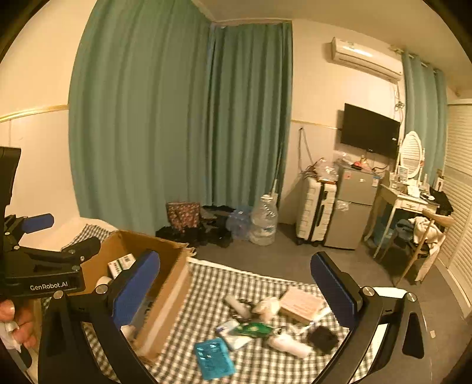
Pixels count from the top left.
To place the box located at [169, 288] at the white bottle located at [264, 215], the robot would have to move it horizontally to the right in the image.
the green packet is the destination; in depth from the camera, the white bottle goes closer
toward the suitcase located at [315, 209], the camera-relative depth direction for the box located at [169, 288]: farther
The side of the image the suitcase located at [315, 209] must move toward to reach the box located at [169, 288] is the left.
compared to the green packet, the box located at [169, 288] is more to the left in this shot.
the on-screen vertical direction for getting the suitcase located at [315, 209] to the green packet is down
